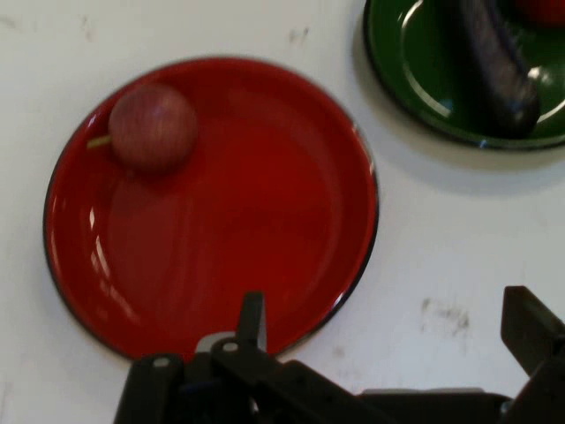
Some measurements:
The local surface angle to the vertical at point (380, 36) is 42°.
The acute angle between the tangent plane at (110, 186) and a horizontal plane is 25°.
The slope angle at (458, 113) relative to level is 6°.
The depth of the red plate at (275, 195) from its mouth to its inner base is 3.3 cm.
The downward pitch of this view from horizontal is 69°.
